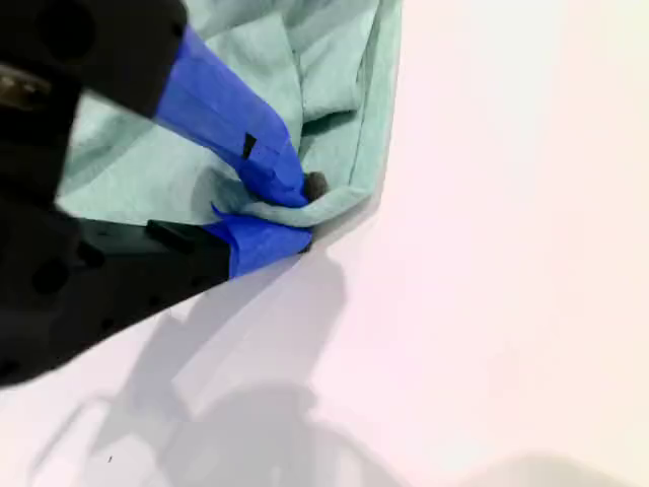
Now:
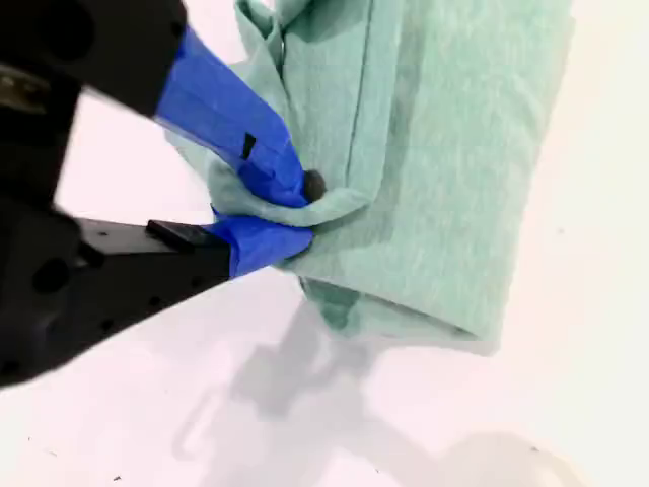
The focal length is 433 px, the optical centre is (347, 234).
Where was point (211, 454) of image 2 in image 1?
out of view
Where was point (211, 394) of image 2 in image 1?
out of view
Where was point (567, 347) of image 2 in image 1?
[224, 366]
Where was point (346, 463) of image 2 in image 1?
out of view
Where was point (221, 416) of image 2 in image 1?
out of view
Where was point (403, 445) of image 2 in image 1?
out of view
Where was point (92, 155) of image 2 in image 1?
out of view
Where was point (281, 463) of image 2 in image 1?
out of view
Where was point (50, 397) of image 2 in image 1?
out of view
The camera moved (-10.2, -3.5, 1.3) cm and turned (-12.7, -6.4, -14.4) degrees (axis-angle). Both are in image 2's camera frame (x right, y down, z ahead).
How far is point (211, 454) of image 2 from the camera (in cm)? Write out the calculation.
Match in image 1: out of view, so can't triangulate
Depth ≈ 20.8 cm
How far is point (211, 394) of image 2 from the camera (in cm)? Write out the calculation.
Match in image 1: out of view, so can't triangulate
Depth ≈ 21.5 cm
